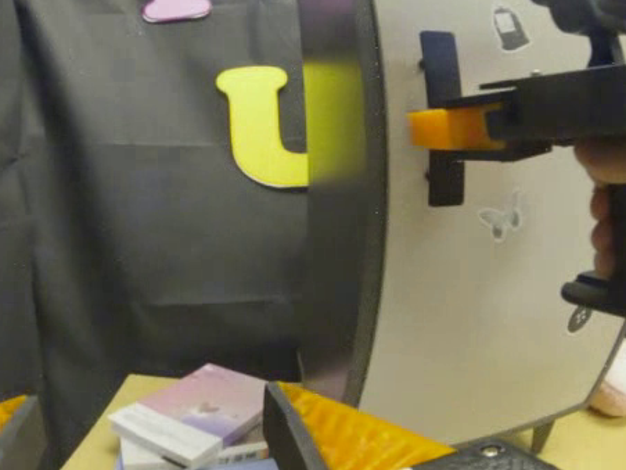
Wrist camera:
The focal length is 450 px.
**Question:** what depth is the surface at 208,326 at
Give it in inches.
**Answer:** 38.8 inches

**Question:** what depth is the surface at 392,226 at
Give it in inches.
**Answer:** 15.1 inches

**Question:** what depth is the surface at 367,172 at
Give it in inches.
**Answer:** 14.9 inches

**Question:** what depth is the surface at 104,308 at
Give it in inches.
**Answer:** 37.8 inches

**Question:** what depth is the surface at 222,18 at
Give it in inches.
**Answer:** 37.9 inches

